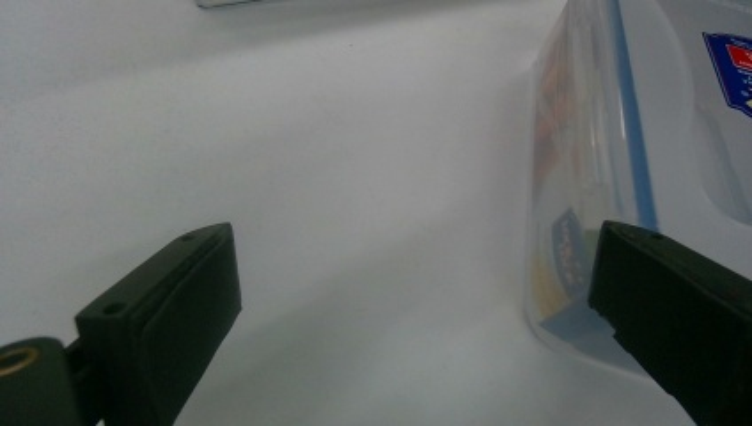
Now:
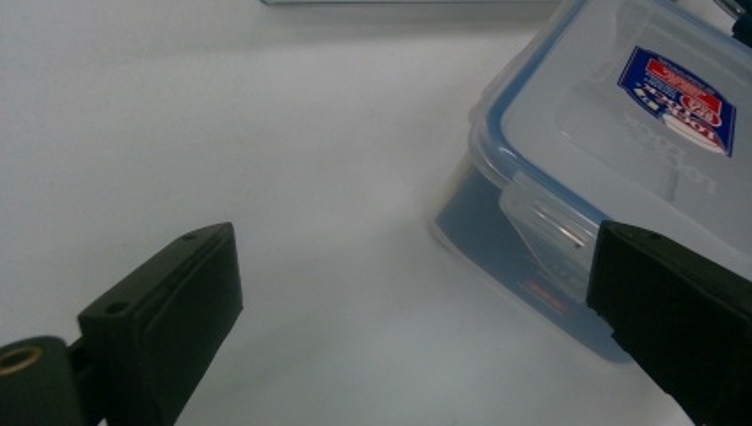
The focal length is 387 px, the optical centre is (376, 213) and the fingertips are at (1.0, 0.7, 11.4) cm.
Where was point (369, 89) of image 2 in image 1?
[325, 89]
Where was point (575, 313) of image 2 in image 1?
[581, 326]
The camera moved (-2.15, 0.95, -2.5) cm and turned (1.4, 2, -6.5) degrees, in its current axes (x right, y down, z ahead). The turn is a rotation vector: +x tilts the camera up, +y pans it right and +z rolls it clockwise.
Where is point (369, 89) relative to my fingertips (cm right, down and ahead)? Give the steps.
In image 1: (325, 89)
Lens distortion: small
With the camera's turn undone = (325, 89) rotated by (-1.4, -2, 6.5) degrees = (325, 93)
Shift in x = 325 − 369 = -44 px
Pixels from centre = 325 − 376 = -51 px
Depth = (focal length × move right − pixels from centre × move ahead) / shift = (387 × (-2.15) − (-51) × (-2.5)) / (-44) = (-832.05 − 127.5) / (-44) = -959.55 / (-44) = 21.8 cm
Right of the camera = (x − centre x) × depth / focal length = (369 − 376) × 21.8 / 387 = -0.4 cm
Down from the camera = (y − centre y) × depth / focal length = (89 − 213) × 21.8 / 387 = -7.0 cm
From the fingertips = (right, down, depth) − fingertips = (-0.4, -7.0, 21.8) − (1.0, 0.7, 11.4) = (-1.4, -7.7, 10.4) cm
Between the fingers? no
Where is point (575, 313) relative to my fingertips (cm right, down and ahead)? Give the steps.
In image 1: (581, 326)
Lens distortion: small
With the camera's turn undone = (581, 326) rotated by (-1.4, -2, 6.5) degrees = (551, 356)
Shift in y = 356 − 313 = 43 px
Pixels from centre = 356 − 213 = 143 px
Depth = (focal length × move down − pixels from centre × move ahead) / shift = (387 × 0.95 − 143 × (-2.5)) / 43 = (367.65 − (-357.5)) / 43 = 725.15 / 43 = 16.9 cm
Right of the camera = (x − centre x) × depth / focal length = (575 − 376) × 16.9 / 387 = 8.7 cm
Down from the camera = (y − centre y) × depth / focal length = (313 − 213) × 16.9 / 387 = 4.4 cm
From the fingertips = (right, down, depth) − fingertips = (8.7, 4.4, 16.9) − (1.0, 0.7, 11.4) = (7.7, 3.7, 5.5) cm
Between the fingers? no
